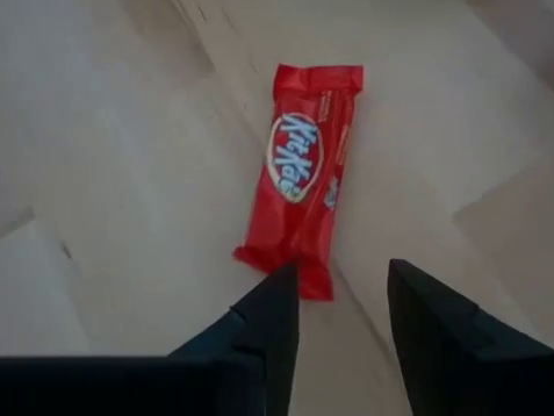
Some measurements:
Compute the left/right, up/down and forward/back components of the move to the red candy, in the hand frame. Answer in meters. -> 0.005 m to the left, 0.047 m up and 0.057 m forward, relative to the hand.
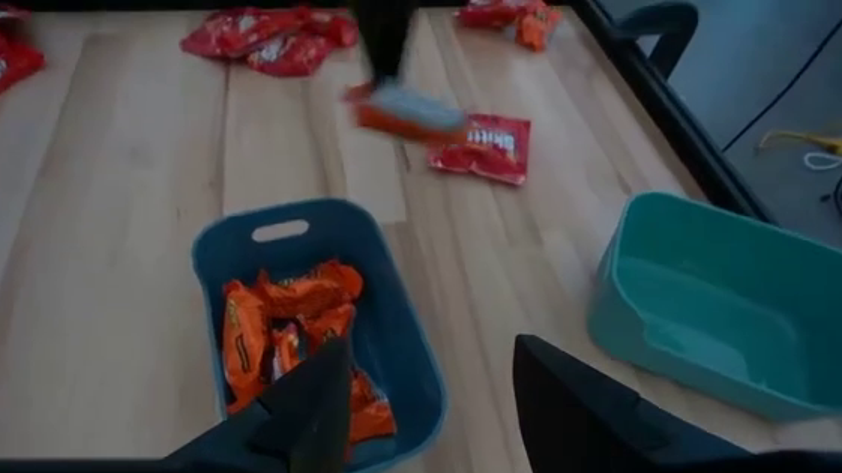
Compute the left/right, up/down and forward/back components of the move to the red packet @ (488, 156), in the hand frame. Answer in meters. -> 0.080 m to the right, 0.006 m up and 0.305 m forward, relative to the hand.
